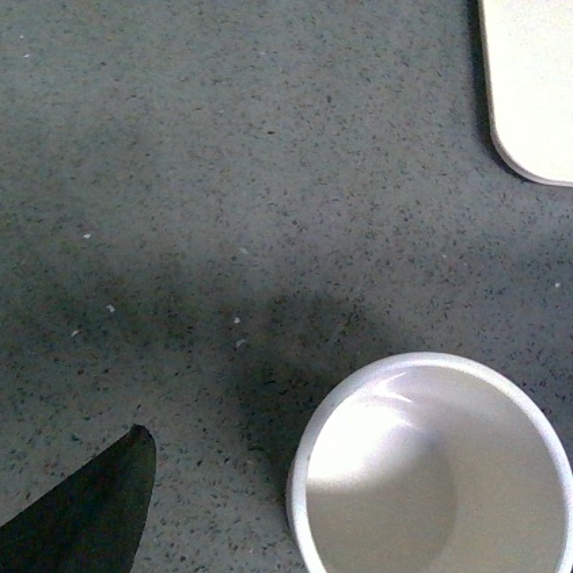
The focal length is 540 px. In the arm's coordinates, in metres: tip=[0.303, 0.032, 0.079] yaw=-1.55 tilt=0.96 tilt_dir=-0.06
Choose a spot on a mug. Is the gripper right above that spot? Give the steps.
Mug: at (432, 501)
Going straight down, the gripper lands at: (291, 523)
Error right in the image ~ 0.064 m
Error up in the image ~ 0.011 m
Image right, in the arm's axes = (cos(yaw), sin(yaw)) = (cos(-1.55), sin(-1.55)) = (0.021, -1.000)
Image up, in the arm's axes = (-sin(yaw), cos(yaw)) = (1.000, 0.021)
Move = error right * image right + error up * image up = 0.064 * (0.021, -1.000) + 0.011 * (1.000, 0.021) = (0.012, -0.064) m
New position = tip + move = (0.303, 0.032) + (0.012, -0.064) = (0.315, -0.032) m
Distance to move = sqrt(0.012**2 + (-0.064)**2) = 0.065 m
Lined up (within 0.02 m)? 0.065 >= 0.02, so no
